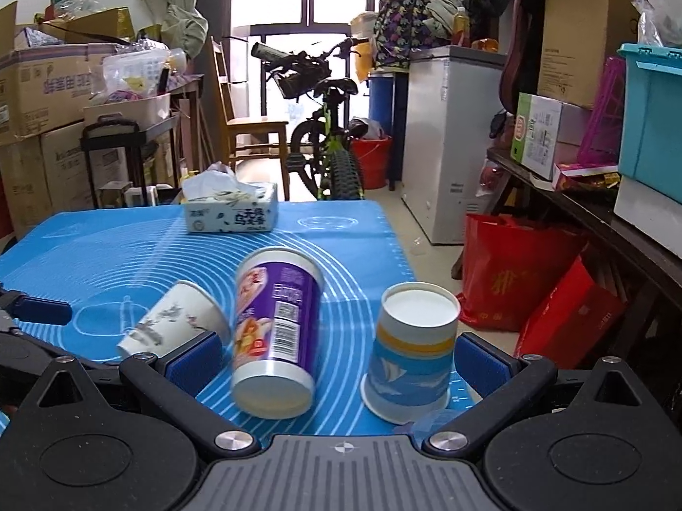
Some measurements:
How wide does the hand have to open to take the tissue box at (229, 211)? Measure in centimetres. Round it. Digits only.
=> 6
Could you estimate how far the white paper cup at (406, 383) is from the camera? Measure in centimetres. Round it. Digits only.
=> 23
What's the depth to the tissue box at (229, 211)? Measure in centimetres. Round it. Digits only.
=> 51
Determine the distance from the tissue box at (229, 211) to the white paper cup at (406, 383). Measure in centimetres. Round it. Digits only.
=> 37
